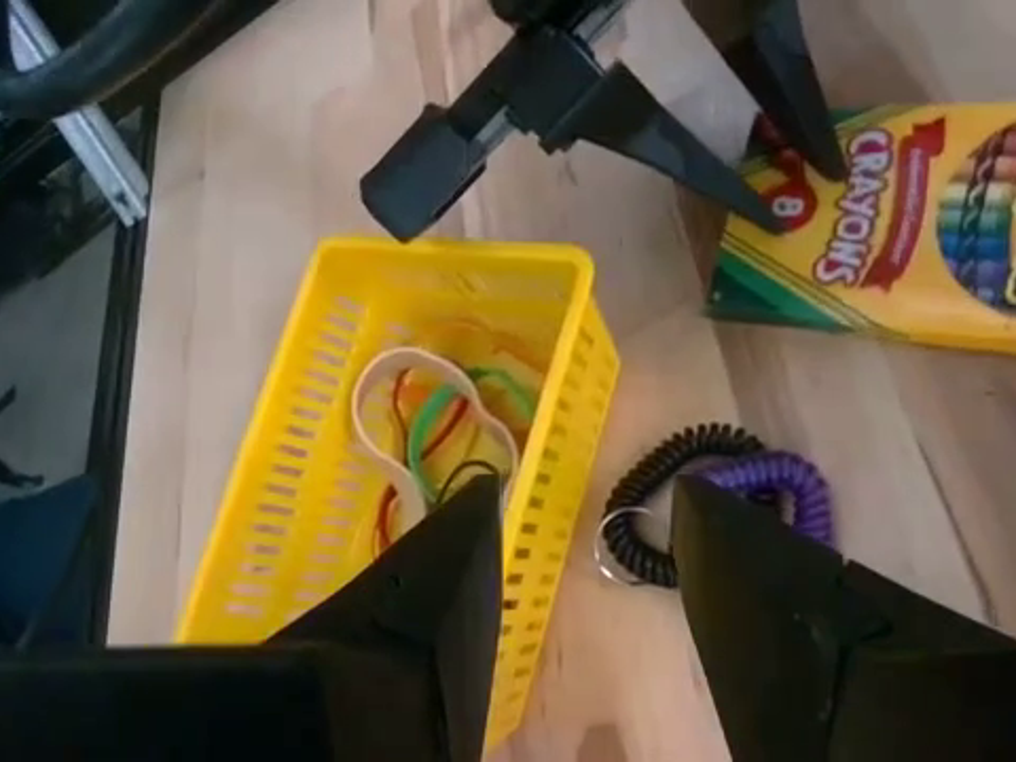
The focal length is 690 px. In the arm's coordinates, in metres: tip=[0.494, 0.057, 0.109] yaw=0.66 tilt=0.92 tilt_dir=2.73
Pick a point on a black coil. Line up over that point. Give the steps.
Black coil: pixel (712, 441)
Spot straight below the gripper: (775, 578)
Gap right in the image: about -0.012 m
Gap up in the image: about 0.041 m
Image right, in the arm's axes = (cos(yaw), sin(yaw)) = (cos(0.66), sin(0.66)) = (0.790, 0.613)
Image up, in the arm's axes = (-sin(yaw), cos(yaw)) = (-0.613, 0.790)
Move = gap right * image right + gap up * image up = -0.012 * (0.790, 0.613) + 0.041 * (-0.613, 0.790) = (-0.035, 0.025) m
New position = tip + move = (0.494, 0.057) + (-0.035, 0.025) = (0.459, 0.082) m
Distance to move = sqrt((-0.035)^2 + 0.025^2) = 0.043 m
Lined up before the move (within 0.02 m)? 0.043 >= 0.02, so no
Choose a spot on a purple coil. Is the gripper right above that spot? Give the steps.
Purple coil: pixel (771, 473)
Spot straight below the gripper: (775, 578)
Gap right in the image: about 0.004 m
Gap up in the image: about 0.027 m
Image right, in the arm's axes = (cos(yaw), sin(yaw)) = (cos(0.66), sin(0.66)) = (0.790, 0.613)
Image up, in the arm's axes = (-sin(yaw), cos(yaw)) = (-0.613, 0.790)
Move = gap right * image right + gap up * image up = 0.004 * (0.790, 0.613) + 0.027 * (-0.613, 0.790) = (-0.013, 0.024) m
New position = tip + move = (0.494, 0.057) + (-0.013, 0.024) = (0.481, 0.081) m
Distance to move = sqrt((-0.013)^2 + 0.024^2) = 0.027 m
Lined up (within 0.02 m)? 0.027 >= 0.02, so no
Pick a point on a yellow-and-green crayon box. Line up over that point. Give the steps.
Yellow-and-green crayon box: pixel (936, 252)
Spot straight below the gripper: (775, 578)
Gap right in the image: about 0.058 m
Gap up in the image: about 0.086 m
Image right, in the arm's axes = (cos(yaw), sin(yaw)) = (cos(0.66), sin(0.66)) = (0.790, 0.613)
Image up, in the arm's axes = (-sin(yaw), cos(yaw)) = (-0.613, 0.790)
Move = gap right * image right + gap up * image up = 0.058 * (0.790, 0.613) + 0.086 * (-0.613, 0.790) = (-0.007, 0.103) m
New position = tip + move = (0.494, 0.057) + (-0.007, 0.103) = (0.487, 0.160) m
Distance to move = sqrt((-0.007)^2 + 0.103^2) = 0.103 m
Lined up before the move (within 0.02 m)? 0.103 >= 0.02, so no
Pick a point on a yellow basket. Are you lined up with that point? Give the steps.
Yellow basket: pixel (386, 288)
Spot straight below the gripper: (775, 578)
Gap right in the image: about -0.113 m
Gap up in the image: about 0.104 m
Image right, in the arm's axes = (cos(yaw), sin(yaw)) = (cos(0.66), sin(0.66)) = (0.790, 0.613)
Image up, in the arm's axes = (-sin(yaw), cos(yaw)) = (-0.613, 0.790)
Move = gap right * image right + gap up * image up = -0.113 * (0.790, 0.613) + 0.104 * (-0.613, 0.790) = (-0.153, 0.013) m
New position = tip + move = (0.494, 0.057) + (-0.153, 0.013) = (0.341, 0.070) m
Distance to move = sqrt((-0.153)^2 + 0.013^2) = 0.154 m
Lined up (within 0.02 m)? 0.154 >= 0.02, so no
